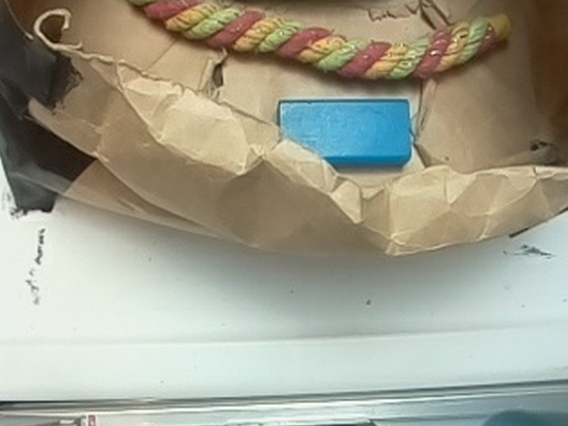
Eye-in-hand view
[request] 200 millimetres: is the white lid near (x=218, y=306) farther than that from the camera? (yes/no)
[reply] Yes
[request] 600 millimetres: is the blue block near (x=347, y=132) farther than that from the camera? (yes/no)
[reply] No
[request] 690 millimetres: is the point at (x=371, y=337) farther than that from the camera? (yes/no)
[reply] No
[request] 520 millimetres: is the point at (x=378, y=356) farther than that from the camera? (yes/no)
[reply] No
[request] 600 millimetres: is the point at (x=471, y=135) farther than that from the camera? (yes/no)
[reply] No
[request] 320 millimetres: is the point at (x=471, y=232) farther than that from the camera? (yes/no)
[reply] No
